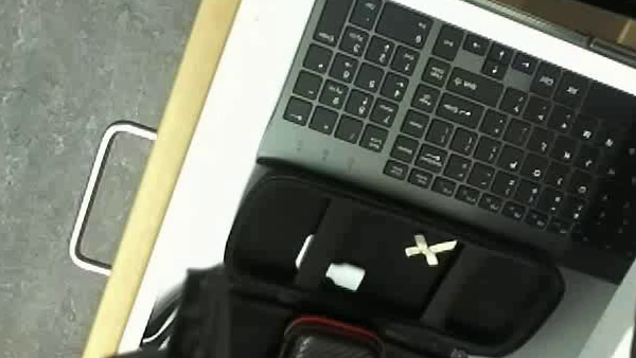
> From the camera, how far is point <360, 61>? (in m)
It's about 0.514 metres away.
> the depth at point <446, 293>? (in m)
Roughly 0.573 metres from the viewpoint.
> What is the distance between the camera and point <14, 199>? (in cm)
Estimated at 127.9 centimetres.
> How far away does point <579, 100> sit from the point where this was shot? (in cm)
Roughly 53.3 centimetres.
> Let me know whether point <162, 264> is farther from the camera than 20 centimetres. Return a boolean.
true
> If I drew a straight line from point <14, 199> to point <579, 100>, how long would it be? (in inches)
My estimate is 40.0 inches.
